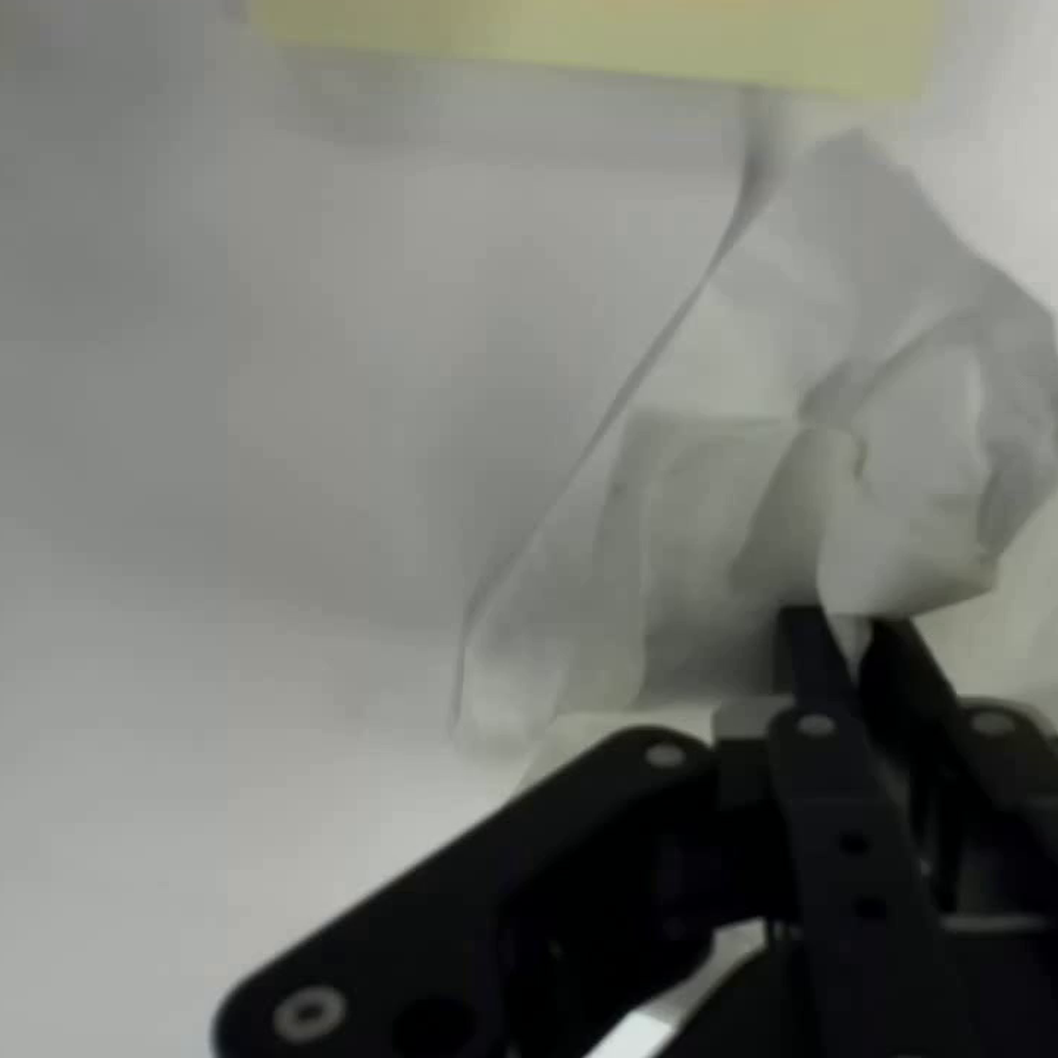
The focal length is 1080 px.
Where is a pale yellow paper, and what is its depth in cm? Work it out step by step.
Position in the image: (836, 46)
Opposite edges: (362, 48), (929, 48)
Size in the image = 929 - 362 = 567 px
Actual size ~ 6.6 cm
Distance = focal length * actual size / size in the image = 1080 * 6.6 / 567 = 12.6 cm
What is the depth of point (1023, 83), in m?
0.14
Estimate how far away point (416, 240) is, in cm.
14.1
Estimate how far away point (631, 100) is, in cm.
13.6
